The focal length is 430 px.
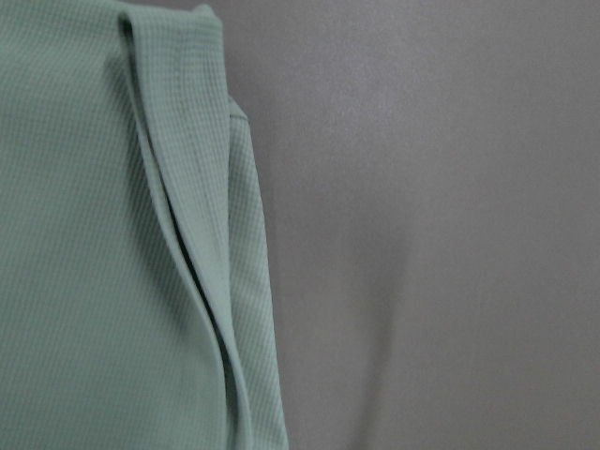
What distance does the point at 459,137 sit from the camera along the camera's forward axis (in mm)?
207

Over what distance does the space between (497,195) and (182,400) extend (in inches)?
6.64

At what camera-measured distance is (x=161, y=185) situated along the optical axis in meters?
0.17

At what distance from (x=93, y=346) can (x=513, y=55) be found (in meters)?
0.23

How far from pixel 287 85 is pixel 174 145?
5.8cm

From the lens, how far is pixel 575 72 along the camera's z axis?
0.22 metres

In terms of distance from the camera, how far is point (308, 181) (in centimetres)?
19.0

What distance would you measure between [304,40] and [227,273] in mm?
107

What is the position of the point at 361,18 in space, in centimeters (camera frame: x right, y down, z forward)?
(2.8, -9.4, 19.9)

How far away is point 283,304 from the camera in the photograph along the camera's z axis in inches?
7.30

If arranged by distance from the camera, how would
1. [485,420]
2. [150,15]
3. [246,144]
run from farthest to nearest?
[485,420], [246,144], [150,15]

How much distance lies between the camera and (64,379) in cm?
16.3

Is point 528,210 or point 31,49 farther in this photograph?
point 528,210

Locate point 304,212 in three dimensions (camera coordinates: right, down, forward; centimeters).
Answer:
(0.1, -0.5, 18.9)

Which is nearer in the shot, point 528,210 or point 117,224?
point 117,224

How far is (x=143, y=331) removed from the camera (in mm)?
169

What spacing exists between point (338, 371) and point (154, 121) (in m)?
0.13

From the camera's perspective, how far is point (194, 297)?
6.63 inches

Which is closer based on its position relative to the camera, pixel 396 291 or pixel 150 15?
pixel 150 15

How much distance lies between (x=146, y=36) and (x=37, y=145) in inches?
2.37

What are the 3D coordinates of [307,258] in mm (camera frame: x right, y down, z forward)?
(3, 15, 189)

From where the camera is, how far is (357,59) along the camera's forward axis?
198mm

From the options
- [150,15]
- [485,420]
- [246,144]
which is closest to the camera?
[150,15]
